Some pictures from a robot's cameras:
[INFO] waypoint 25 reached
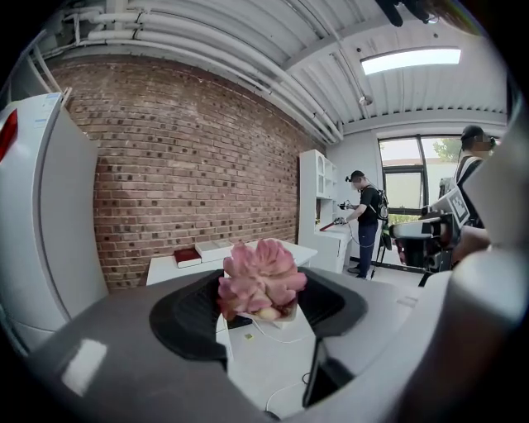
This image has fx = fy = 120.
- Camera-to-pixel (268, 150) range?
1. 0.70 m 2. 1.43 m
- 2
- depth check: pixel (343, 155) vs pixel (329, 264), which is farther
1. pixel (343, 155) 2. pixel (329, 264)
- 1
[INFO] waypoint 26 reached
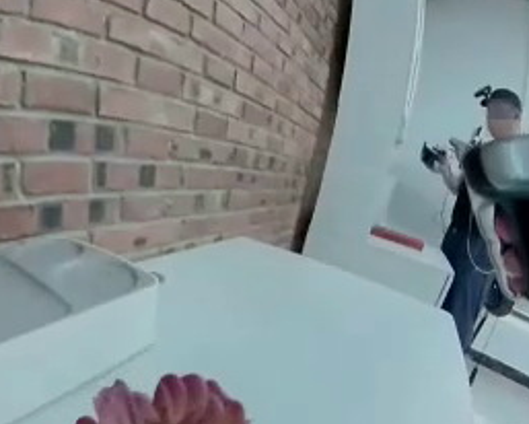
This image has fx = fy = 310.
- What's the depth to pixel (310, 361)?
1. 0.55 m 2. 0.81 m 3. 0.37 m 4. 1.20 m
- 3
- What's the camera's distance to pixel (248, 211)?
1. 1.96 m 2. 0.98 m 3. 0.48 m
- 2
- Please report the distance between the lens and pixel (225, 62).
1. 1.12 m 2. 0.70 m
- 2
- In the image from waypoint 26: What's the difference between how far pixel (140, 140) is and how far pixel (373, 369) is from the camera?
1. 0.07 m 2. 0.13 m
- 2
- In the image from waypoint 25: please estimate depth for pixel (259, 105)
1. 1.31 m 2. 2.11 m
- 1
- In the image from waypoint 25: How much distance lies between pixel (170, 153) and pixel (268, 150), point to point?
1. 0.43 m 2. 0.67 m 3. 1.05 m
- 3
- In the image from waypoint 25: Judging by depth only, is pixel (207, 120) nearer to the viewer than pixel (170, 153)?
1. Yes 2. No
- 2
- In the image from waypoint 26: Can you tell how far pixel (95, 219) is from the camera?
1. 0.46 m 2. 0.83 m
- 1
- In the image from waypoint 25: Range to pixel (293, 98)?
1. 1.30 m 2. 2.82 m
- 1
